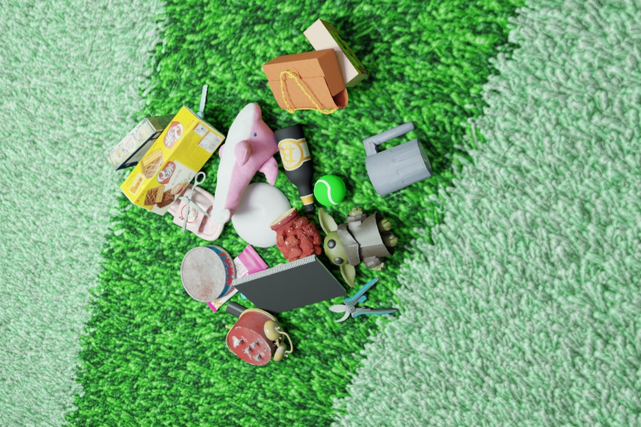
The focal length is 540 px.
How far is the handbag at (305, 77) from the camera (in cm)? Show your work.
Edge pixels: (268, 82), (344, 82)
Actual size ≈ 14.7 cm
Size in pixels = 344 − 268 = 76 px
Depth = focal length × actual size ÷ size in pixels = 540 × 14.7 ÷ 76 = 104.4 cm
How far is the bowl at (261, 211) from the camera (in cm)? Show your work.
Edge pixels: (274, 186), (248, 243)
Actual size ≈ 14.0 cm
Size in pixels = √((274 − 248)² + (243 − 186)²) = 63 px
Depth = focal length × actual size ÷ size in pixels = 540 × 14.0 ÷ 63 = 120.0 cm
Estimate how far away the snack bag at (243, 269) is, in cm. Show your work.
Edge pixels: (207, 304), (262, 258)
Actual size ≈ 17.0 cm
Size in pixels = √((262 − 207)² + (304 − 258)²) = 72 px
Depth = focal length × actual size ÷ size in pixels = 540 × 17.0 ÷ 72 = 127.5 cm
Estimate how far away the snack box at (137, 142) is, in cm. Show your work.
Edge pixels: (169, 114), (114, 169)
Actual size ≈ 17.4 cm
Size in pixels = √((169 − 114)² + (169 − 114)²) = 78 px
Depth = focal length × actual size ÷ size in pixels = 540 × 17.4 ÷ 78 = 120.5 cm
